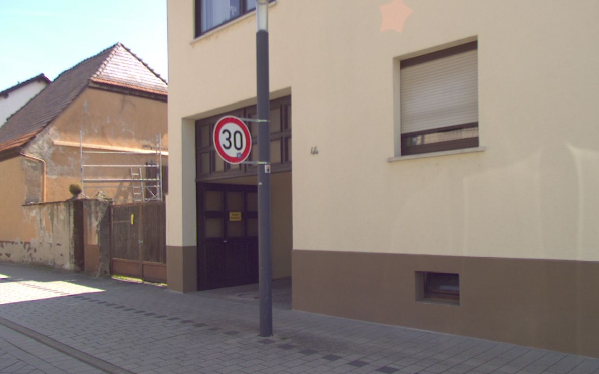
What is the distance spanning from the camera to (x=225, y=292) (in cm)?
1012

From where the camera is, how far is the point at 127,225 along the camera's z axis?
42.7 feet

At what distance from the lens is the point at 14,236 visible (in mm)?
18382

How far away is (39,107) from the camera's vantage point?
22.9m

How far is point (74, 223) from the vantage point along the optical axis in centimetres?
1497

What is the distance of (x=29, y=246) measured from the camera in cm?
1731

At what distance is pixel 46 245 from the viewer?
1616cm

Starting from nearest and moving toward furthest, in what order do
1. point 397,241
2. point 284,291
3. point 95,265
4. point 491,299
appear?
point 491,299 → point 397,241 → point 284,291 → point 95,265

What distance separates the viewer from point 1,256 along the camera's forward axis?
768 inches

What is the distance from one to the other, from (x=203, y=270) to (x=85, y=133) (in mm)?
11394

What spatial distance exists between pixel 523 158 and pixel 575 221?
86cm

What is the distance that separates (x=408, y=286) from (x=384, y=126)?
2.16 m

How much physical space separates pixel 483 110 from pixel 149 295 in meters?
7.07

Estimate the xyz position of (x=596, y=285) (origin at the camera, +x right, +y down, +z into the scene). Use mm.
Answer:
(3014, 985, 5253)

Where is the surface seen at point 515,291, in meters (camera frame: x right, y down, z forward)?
(2.44, 1.15, 5.80)

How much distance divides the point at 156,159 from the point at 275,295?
12.1 m

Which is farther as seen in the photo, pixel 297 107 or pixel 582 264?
pixel 297 107

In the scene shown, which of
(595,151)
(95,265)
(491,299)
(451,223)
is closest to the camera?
(595,151)

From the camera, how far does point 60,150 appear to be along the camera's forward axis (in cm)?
1886

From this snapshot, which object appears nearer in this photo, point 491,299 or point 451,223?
point 491,299

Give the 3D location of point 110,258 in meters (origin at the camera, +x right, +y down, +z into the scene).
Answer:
(-5.20, 1.91, 13.62)

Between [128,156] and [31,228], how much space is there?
16.4ft

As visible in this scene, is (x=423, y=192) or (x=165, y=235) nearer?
(x=423, y=192)
